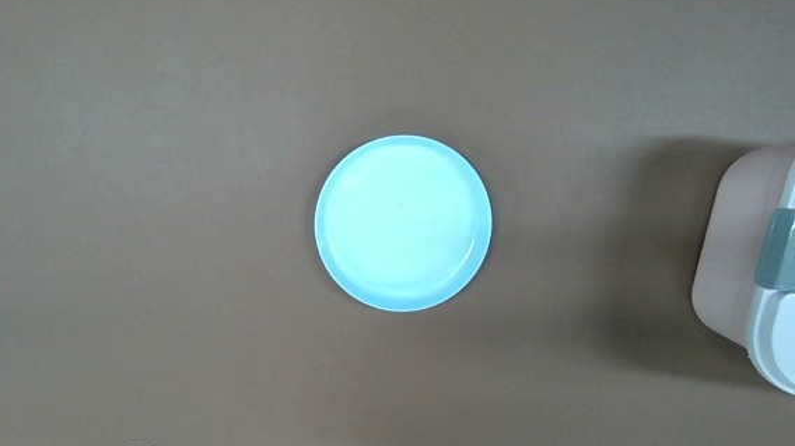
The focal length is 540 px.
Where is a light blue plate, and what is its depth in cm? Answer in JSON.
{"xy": [405, 217], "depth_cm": 58.5}
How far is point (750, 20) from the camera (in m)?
0.542
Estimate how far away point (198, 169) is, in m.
0.591
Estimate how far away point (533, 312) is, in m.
0.602
